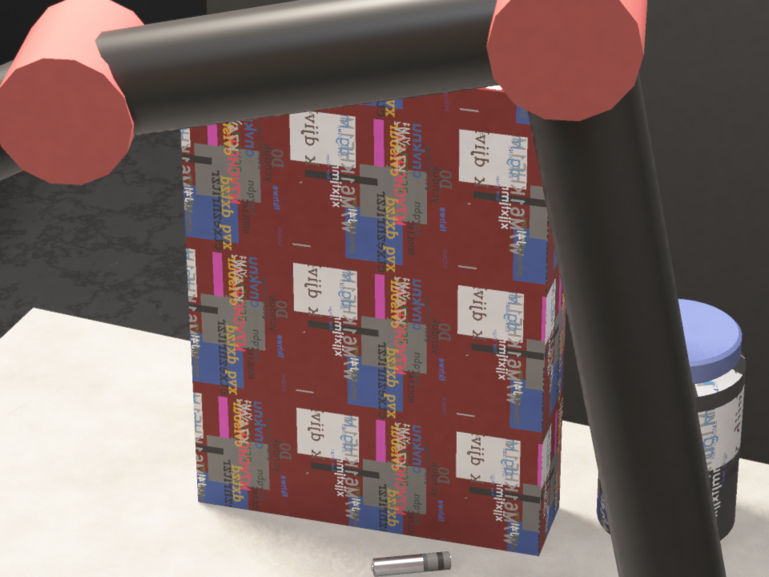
1. What is the direct line distance between the battery at (411, 563) and the box at (378, 319)?
0.14 meters
2. Please report the distance between the lens and the battery at (411, 563).
1.55 meters
3. How far would I have to move to get from the spot at pixel (62, 5) to the spot at pixel (351, 75) in a straight line?
0.15 meters
